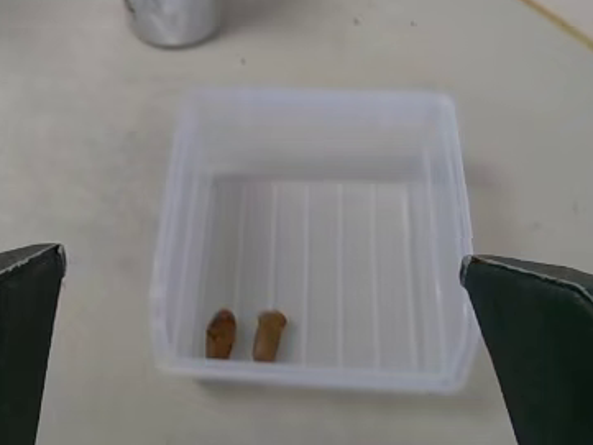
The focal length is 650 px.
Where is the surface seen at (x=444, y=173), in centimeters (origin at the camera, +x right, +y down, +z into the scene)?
(5.9, -2.0, 27.2)

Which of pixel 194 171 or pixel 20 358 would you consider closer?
pixel 20 358

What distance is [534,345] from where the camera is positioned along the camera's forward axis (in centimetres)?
8.8

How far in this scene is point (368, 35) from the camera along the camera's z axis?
12.59 inches

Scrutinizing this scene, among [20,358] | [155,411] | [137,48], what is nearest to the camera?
[20,358]

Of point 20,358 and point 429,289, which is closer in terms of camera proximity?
point 20,358

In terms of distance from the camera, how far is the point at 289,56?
31.3 centimetres

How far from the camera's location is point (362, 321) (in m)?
0.244

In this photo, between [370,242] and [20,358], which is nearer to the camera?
[20,358]

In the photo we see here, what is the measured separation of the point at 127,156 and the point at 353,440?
151 mm

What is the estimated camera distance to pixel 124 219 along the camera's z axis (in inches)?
10.35

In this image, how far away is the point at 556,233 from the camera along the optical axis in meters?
0.265

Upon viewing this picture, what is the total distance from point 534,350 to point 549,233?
0.189 metres

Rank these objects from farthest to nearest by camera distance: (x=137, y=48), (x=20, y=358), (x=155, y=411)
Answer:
(x=137, y=48), (x=155, y=411), (x=20, y=358)

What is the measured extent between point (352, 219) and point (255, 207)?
0.130 feet

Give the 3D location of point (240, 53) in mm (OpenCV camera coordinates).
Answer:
(-28, -83, 313)

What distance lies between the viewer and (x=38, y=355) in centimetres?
8.6

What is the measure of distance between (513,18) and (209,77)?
0.150 m

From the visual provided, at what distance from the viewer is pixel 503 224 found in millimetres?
266

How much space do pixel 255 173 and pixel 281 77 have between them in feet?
0.188

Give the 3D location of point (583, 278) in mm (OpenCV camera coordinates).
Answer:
(35, 7, 84)

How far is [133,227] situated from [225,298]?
5.0cm

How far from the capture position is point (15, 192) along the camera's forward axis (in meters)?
0.267
